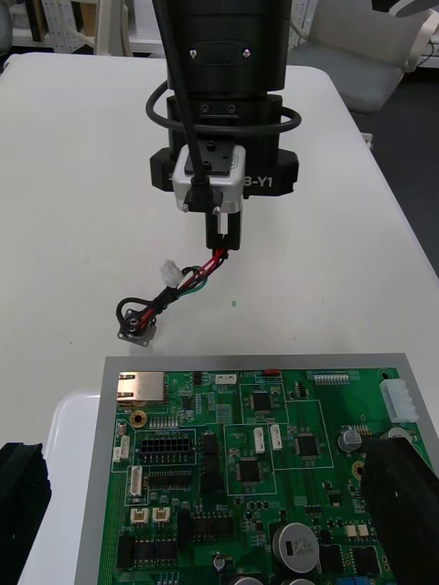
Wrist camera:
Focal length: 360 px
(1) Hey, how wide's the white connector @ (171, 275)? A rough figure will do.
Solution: 19 millimetres
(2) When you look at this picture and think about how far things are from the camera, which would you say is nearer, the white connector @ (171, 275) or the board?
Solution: the board
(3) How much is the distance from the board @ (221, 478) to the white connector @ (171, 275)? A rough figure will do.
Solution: 158 millimetres
